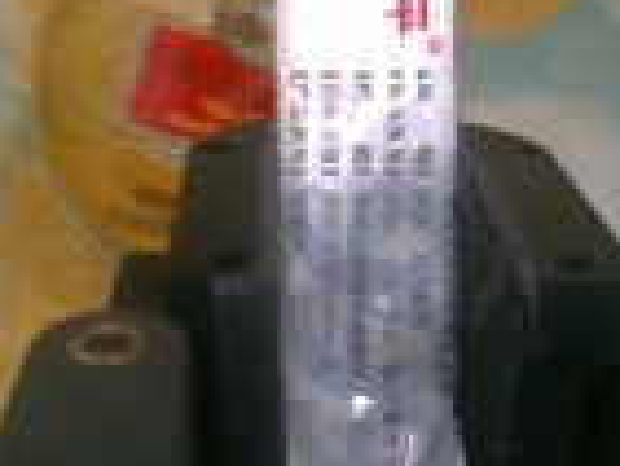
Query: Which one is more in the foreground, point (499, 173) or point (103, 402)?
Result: Point (103, 402)
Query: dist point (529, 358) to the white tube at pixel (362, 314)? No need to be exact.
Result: About 14 millimeters
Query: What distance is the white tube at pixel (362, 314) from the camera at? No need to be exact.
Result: About 80 millimeters
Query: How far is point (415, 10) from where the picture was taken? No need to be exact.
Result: About 81 millimeters
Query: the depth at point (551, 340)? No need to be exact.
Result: About 76 millimeters
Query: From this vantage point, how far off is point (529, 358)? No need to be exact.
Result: About 76 millimeters
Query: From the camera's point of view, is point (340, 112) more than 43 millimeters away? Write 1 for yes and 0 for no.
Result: 1
